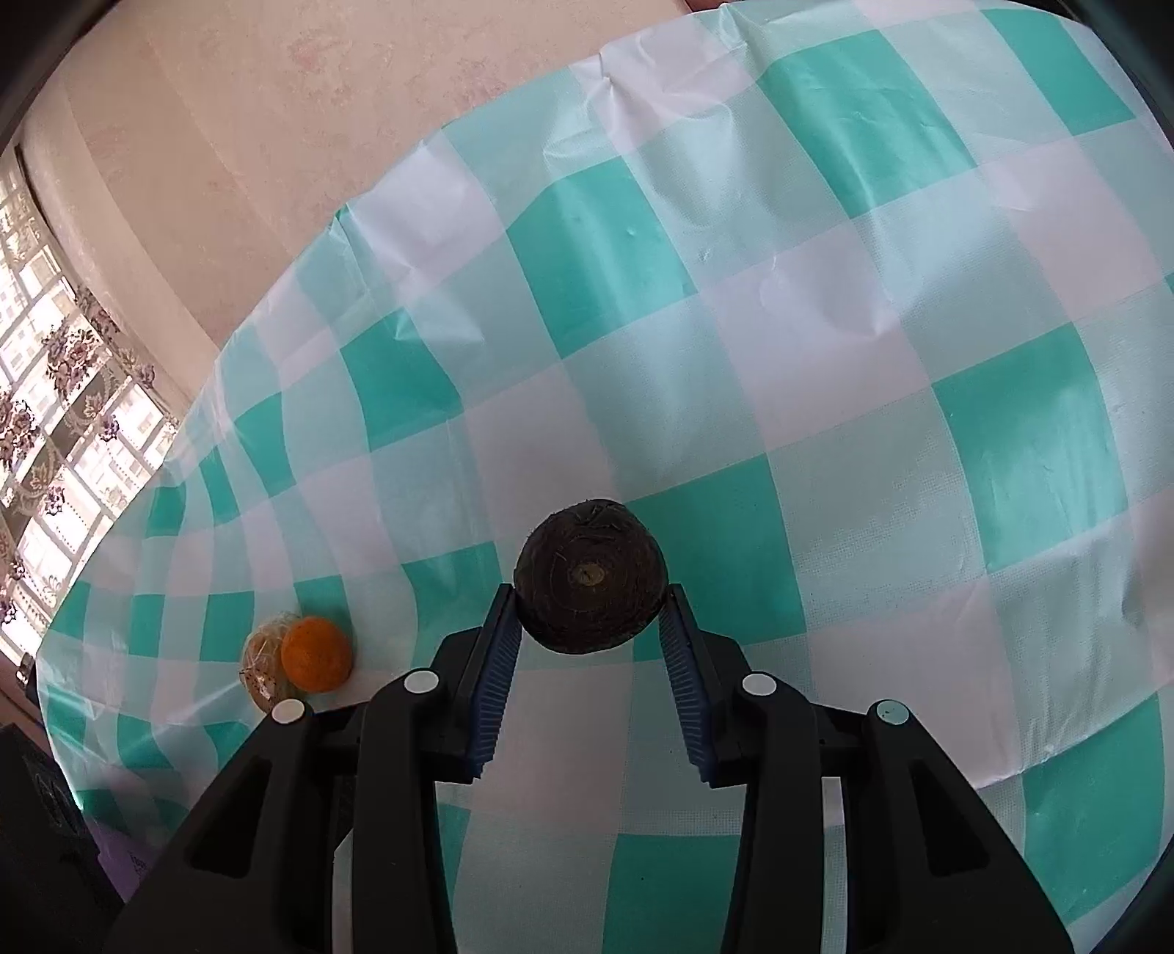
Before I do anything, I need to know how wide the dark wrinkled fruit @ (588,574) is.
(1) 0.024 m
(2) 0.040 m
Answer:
(2) 0.040 m
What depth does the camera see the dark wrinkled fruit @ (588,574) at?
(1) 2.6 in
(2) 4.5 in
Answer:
(2) 4.5 in
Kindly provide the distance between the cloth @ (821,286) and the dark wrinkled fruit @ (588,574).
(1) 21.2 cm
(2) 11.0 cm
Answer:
(2) 11.0 cm
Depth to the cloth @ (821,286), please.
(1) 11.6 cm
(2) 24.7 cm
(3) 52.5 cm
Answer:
(1) 11.6 cm
